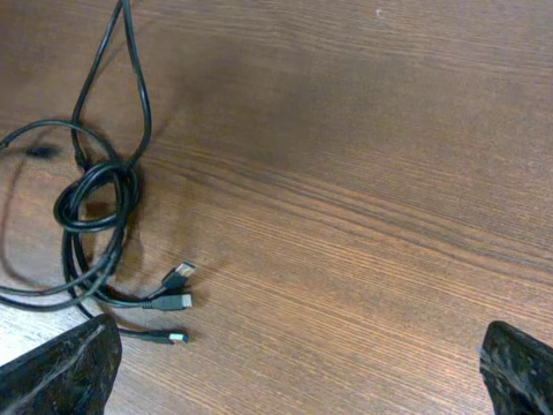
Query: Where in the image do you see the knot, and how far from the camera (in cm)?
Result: (101, 201), 39.2 cm
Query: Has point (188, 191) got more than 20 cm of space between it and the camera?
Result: Yes.
